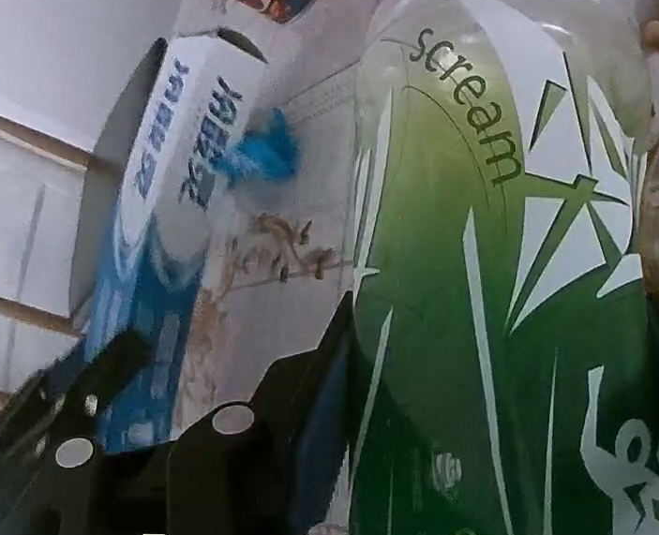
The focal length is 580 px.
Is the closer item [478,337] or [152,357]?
[478,337]

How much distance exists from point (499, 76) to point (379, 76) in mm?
22

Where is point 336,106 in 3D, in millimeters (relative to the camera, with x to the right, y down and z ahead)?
(2, -71, 253)

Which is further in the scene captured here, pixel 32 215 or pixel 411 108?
pixel 32 215

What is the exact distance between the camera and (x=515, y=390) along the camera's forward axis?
0.254 feet

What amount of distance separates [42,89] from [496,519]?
62.62 inches

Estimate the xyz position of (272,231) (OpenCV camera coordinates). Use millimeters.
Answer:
(-27, -16, 268)

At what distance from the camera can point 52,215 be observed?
157.1 centimetres

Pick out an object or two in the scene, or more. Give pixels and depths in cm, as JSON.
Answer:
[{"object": "green-labelled plastic bottle", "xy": [505, 303], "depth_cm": 8.1}, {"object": "box", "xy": [168, 200], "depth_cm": 23.9}]

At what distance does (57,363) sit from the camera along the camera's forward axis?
0.284m

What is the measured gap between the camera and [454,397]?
0.080 meters

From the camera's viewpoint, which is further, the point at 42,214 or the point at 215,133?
the point at 42,214

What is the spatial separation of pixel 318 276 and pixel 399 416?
5.75 inches

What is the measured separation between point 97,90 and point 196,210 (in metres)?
1.415

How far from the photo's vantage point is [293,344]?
233 millimetres

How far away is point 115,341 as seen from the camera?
0.782 ft

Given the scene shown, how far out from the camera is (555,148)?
0.085 meters

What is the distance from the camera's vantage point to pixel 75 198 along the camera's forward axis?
5.269ft
